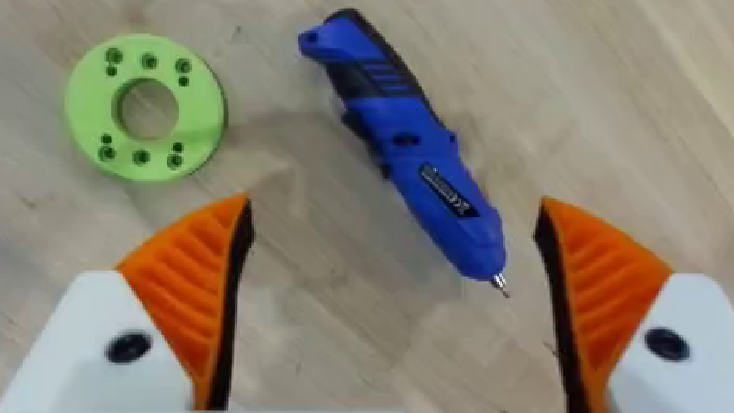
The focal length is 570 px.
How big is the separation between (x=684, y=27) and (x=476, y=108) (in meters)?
0.195

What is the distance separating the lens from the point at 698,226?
0.484 meters

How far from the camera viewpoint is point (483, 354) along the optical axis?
17.64 inches

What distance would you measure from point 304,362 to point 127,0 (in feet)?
0.870

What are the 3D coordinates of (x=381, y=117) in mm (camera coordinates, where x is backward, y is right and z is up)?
(-327, 8, 51)

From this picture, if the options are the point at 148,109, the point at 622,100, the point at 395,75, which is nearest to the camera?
the point at 395,75

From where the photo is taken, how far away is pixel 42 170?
0.352 meters

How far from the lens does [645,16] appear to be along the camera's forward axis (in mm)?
441

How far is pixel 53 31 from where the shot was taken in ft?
1.123

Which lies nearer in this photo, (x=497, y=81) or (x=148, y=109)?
(x=148, y=109)

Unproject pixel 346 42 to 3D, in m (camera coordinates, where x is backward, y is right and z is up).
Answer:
(-0.321, -0.011, 0.093)

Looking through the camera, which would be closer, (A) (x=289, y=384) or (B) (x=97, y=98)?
(B) (x=97, y=98)

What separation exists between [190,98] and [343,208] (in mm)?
124

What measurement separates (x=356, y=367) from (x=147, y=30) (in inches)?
10.60

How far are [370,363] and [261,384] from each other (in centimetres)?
7.9

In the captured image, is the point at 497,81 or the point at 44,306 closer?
the point at 44,306

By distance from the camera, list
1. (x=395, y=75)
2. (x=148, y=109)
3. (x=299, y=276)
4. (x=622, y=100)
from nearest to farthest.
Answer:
(x=395, y=75)
(x=148, y=109)
(x=299, y=276)
(x=622, y=100)

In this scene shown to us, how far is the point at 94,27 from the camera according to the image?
0.347 m

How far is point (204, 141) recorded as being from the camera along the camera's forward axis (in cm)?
35.4

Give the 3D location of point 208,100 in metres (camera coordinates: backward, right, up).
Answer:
(-0.350, -0.097, 0.065)

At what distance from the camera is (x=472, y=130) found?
418 mm

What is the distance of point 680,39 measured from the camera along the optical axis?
45.2 cm

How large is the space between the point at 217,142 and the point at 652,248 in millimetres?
363
